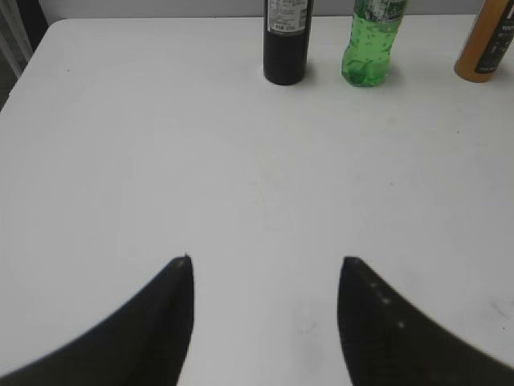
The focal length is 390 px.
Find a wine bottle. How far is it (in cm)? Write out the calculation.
Location: (286, 39)
Endpoints: (263, 41), (308, 42)
Apparent size = √((308 − 263)² + (42 − 41)²) = 45 px
Physical size ≈ 5.7 cm
Depth = focal length × physical size / apparent size = 390 × 5.7 / 45 = 49.4 cm
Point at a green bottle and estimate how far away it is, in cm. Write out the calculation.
Location: (371, 44)
Endpoints: (349, 36), (392, 45)
Apparent size = √((392 − 349)² + (45 − 36)²) = 44 px
Physical size ≈ 5.3 cm
Depth = focal length × physical size / apparent size = 390 × 5.3 / 44 = 47.0 cm
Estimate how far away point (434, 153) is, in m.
0.456
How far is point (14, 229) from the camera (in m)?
0.383
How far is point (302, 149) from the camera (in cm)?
45.8
